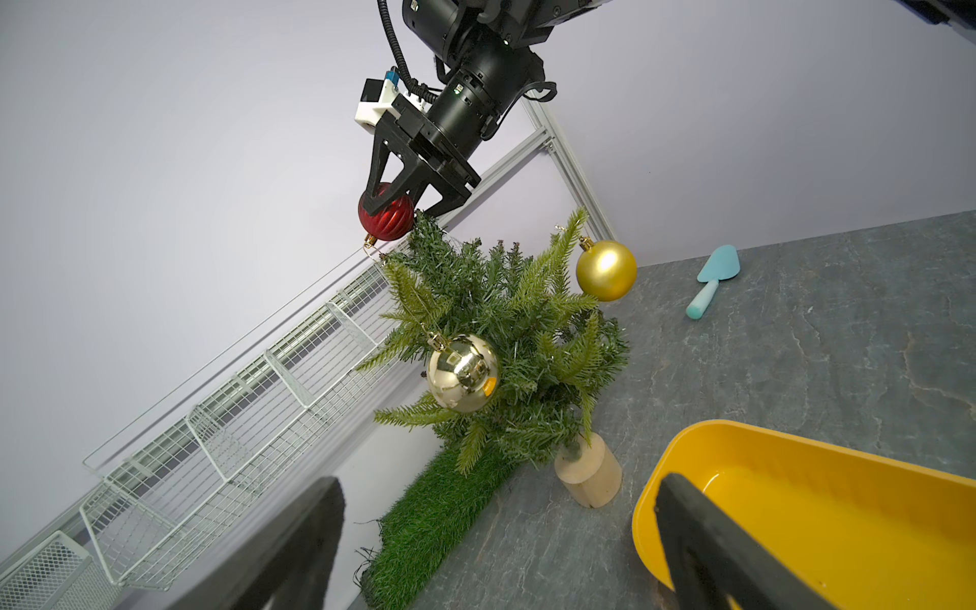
If the wrist camera were rolled a half turn about its viewing axis before the shot, which side of the ribbed red ornament near (391, 223) would the blue trowel appear on, right or left?
a) left b) right
a

To slide the matte gold ornament near (462, 365) toward the blue trowel, which way should I push it, left or right, from the camera's view?
a) right b) left
a

If you scatter-plot the objects' pixel coordinates on matplotlib's default y-up axes without inverting them, which of the blue trowel or the matte gold ornament near (462, 365) is plotted higher?
a) the matte gold ornament b) the blue trowel
a

If the picture were flipped upside down, would the matte gold ornament near (462, 365) be below the blue trowel?
a) no b) yes
a

Which would a lidar pulse from the camera bounce back from later: the ribbed red ornament near (391, 223) or the blue trowel?
a) the blue trowel b) the ribbed red ornament
a

